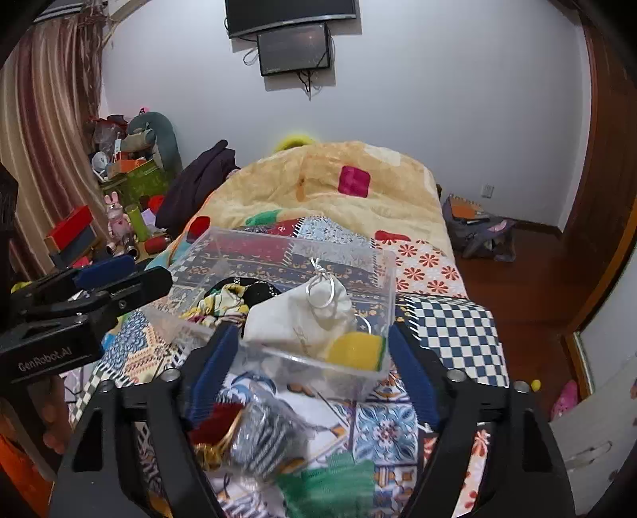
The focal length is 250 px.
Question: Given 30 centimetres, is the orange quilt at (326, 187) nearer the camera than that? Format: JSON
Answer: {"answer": false}

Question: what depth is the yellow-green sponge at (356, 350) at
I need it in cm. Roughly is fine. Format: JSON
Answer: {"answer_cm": 18}

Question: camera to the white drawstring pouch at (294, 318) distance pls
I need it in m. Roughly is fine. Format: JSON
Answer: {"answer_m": 0.20}

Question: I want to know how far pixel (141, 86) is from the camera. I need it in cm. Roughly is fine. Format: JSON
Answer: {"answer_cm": 116}

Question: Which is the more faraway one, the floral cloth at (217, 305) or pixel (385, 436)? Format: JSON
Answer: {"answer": "floral cloth at (217, 305)"}

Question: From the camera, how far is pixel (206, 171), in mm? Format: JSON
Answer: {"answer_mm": 813}

